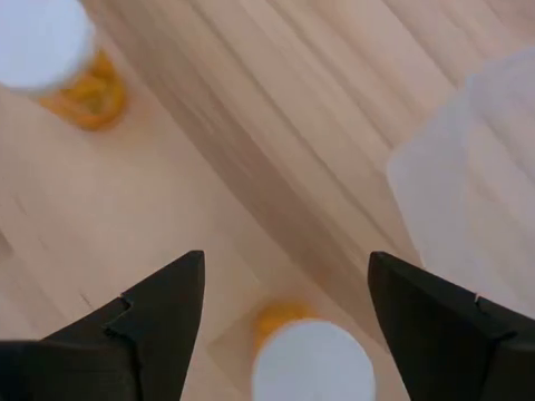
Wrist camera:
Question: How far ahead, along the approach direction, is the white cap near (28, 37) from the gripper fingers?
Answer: 5.4 cm.

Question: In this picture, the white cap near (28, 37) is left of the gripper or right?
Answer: Left.

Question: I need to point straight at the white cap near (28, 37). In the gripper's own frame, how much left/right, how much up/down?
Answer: Left 9.8 cm; up 6.7 cm.

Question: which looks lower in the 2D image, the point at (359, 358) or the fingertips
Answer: The point at (359, 358).

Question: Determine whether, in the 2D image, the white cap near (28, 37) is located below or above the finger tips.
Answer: Above.

